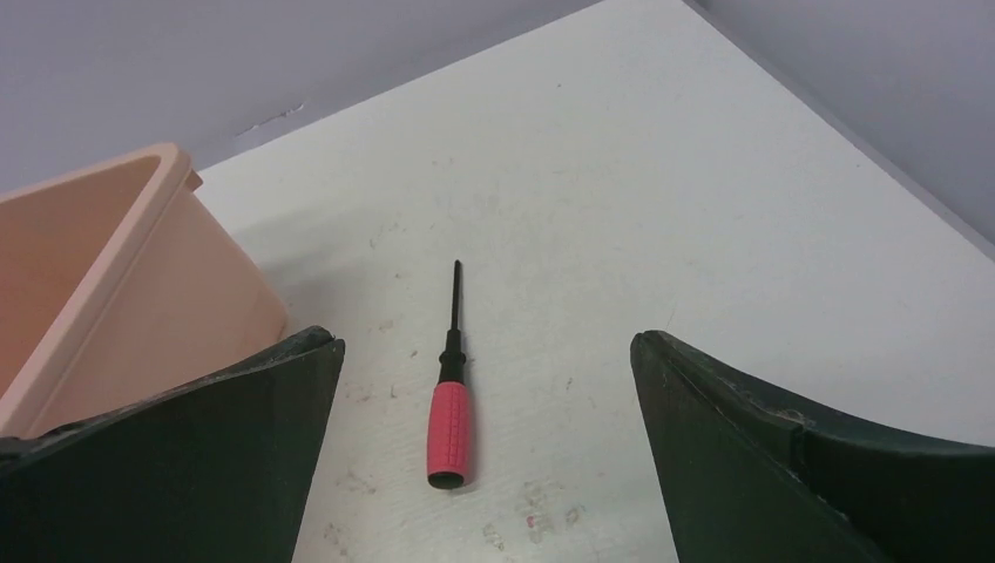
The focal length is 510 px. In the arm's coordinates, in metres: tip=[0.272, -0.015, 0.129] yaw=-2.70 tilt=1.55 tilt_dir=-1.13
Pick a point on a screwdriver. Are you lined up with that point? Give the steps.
Screwdriver: at (451, 398)
Where the gripper would land, going straight down: (572, 479)
Error right in the image ≈ -0.060 m
Error up in the image ≈ 0.045 m
Image right, in the arm's axes = (cos(yaw), sin(yaw)) = (cos(-2.70), sin(-2.70)) = (-0.904, -0.427)
Image up, in the arm's axes = (-sin(yaw), cos(yaw)) = (0.427, -0.904)
Move = error right × image right + error up × image up = -0.060 × (-0.904, -0.427) + 0.045 × (0.427, -0.904) = (0.073, -0.015) m
Goal = tip + move = (0.272, -0.015) + (0.073, -0.015) = (0.345, -0.030) m
Distance to move = √(0.073² + (-0.015)²) = 0.075 m
Lined up (within 0.02 m)? 0.075 ≥ 0.02, so no
